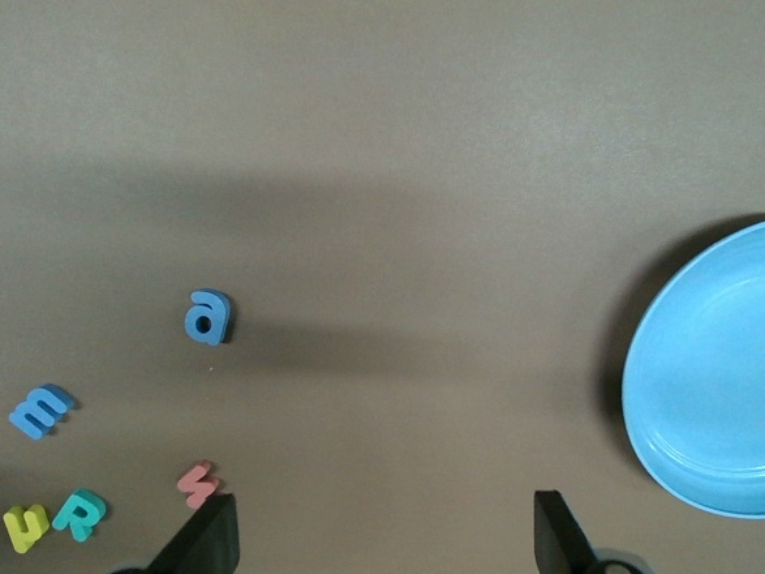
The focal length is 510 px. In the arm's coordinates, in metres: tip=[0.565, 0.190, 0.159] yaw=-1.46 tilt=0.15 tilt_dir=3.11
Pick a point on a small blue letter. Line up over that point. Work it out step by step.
Small blue letter: pixel (206, 318)
Going straight down, the gripper lands at: (405, 341)
Error right in the image ≈ -0.125 m
Error up in the image ≈ 0.016 m
Image right, in the arm's axes = (cos(yaw), sin(yaw)) = (cos(-1.46), sin(-1.46)) = (0.111, -0.994)
Image up, in the arm's axes = (-sin(yaw), cos(yaw)) = (0.994, 0.111)
Move = error right * image right + error up * image up = -0.125 * (0.111, -0.994) + 0.016 * (0.994, 0.111) = (0.002, 0.126) m
Target = tip + move = (0.565, 0.190) + (0.002, 0.126) = (0.567, 0.316) m
Distance to move = sqrt(0.002^2 + 0.126^2) = 0.126 m
Lined up before moving (within 0.02 m)? 0.126 >= 0.02, so no
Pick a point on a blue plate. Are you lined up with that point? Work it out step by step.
Blue plate: pixel (727, 378)
Going straight down, the gripper lands at: (405, 341)
Error right in the image ≈ 0.209 m
Error up in the image ≈ -0.027 m
Image right, in the arm's axes = (cos(yaw), sin(yaw)) = (cos(-1.46), sin(-1.46)) = (0.111, -0.994)
Image up, in the arm's axes = (-sin(yaw), cos(yaw)) = (0.994, 0.111)
Move = error right * image right + error up * image up = 0.209 * (0.111, -0.994) + (-0.027) * (0.994, 0.111) = (-0.004, -0.211) m
Target = tip + move = (0.565, 0.190) + (-0.004, -0.211) = (0.561, -0.021) m
Distance to move = sqrt((-0.004)^2 + (-0.211)^2) = 0.211 m
Lined up (within 0.02 m)? 0.211 >= 0.02, so no
